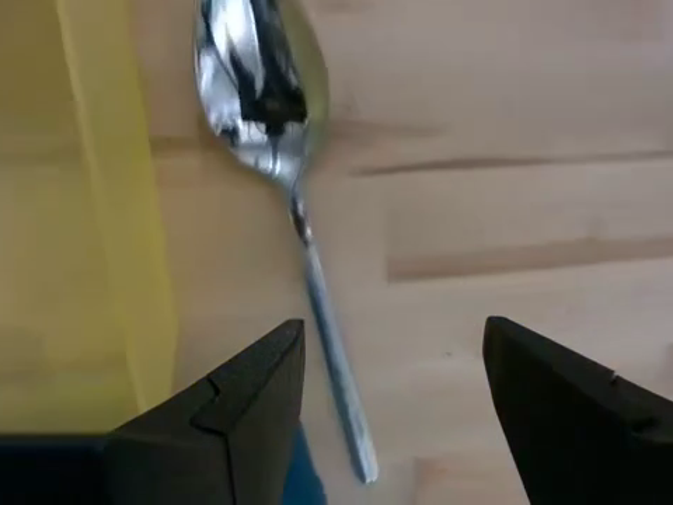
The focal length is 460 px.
Across and up/down, how far is the silver spoon located at <269, 162> from where the TCP is pointing? Round it.
left 4 centimeters, then up 3 centimeters
Approach-axis distance from fingertips to the silver spoon located at <269, 162>, please. Round it.
5 centimeters
